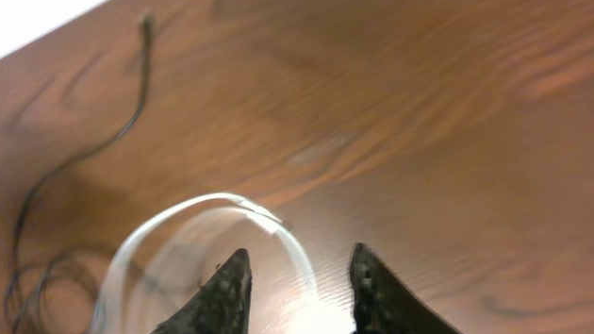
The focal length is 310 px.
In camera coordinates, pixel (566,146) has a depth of 337 mm.
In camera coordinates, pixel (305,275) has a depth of 365 mm.
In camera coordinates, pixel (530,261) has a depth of 337 mm.
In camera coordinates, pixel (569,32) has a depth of 342 mm.
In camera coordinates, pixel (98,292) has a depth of 397 mm.
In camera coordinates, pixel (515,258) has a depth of 339 mm.
